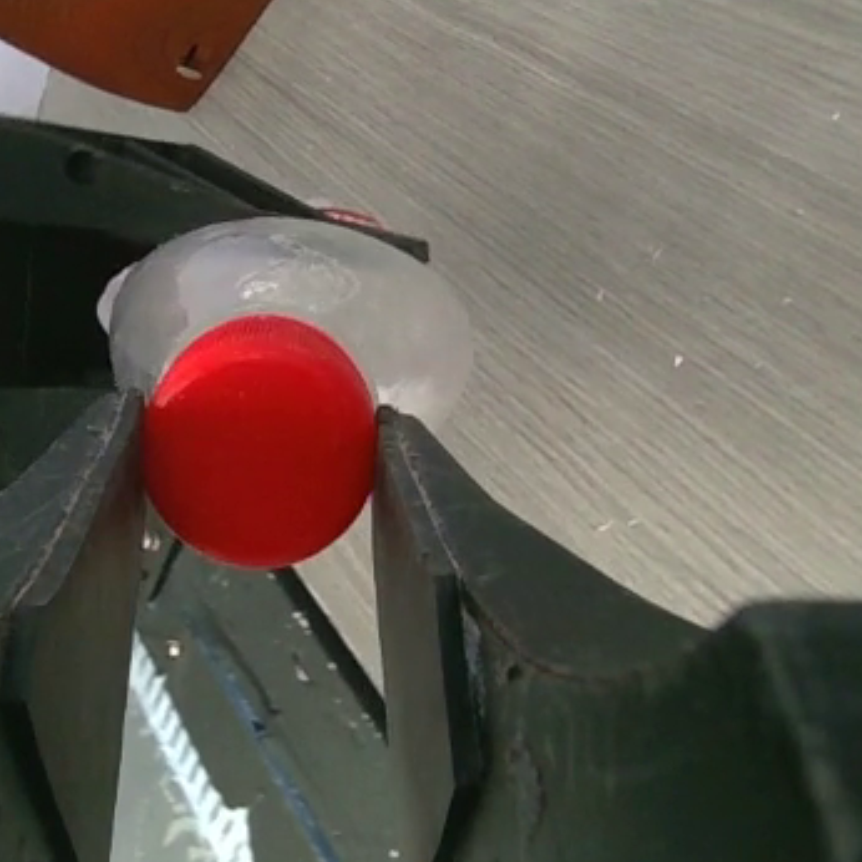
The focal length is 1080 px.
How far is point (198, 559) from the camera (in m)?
0.509
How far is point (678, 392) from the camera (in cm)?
30.8
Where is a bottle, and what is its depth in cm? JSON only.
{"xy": [285, 327], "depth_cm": 14.0}
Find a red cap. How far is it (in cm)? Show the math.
Pixel: (262, 407)
Edges: (259, 317), (259, 566)
Size in the image = 566 - 317 = 249 px
Actual size ≈ 3.2 cm
Depth = focal length * actual size / size in the image = 1080 * 3.2 / 249 = 13.9 cm
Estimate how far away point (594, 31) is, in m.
0.343
